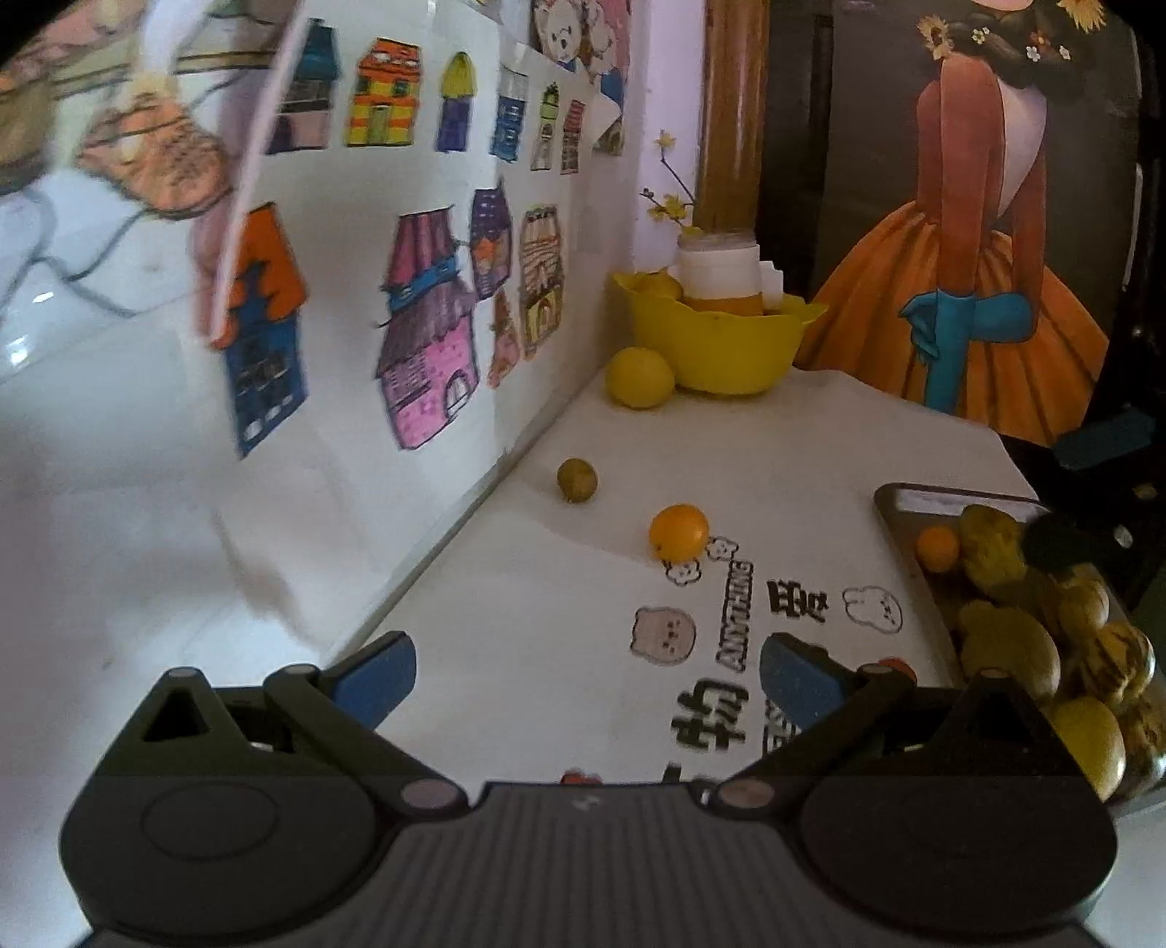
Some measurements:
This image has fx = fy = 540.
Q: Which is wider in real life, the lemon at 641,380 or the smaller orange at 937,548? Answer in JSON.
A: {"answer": "lemon"}
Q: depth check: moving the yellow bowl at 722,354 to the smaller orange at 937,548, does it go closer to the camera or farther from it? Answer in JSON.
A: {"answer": "closer"}
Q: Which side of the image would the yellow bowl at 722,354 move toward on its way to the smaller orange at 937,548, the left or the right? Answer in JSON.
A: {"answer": "right"}
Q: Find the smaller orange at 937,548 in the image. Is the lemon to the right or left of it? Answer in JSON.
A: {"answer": "left"}
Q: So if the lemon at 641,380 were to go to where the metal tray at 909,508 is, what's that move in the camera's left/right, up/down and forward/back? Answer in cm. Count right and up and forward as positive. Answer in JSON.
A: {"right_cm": 20.5, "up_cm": -11.3, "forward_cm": -9.5}
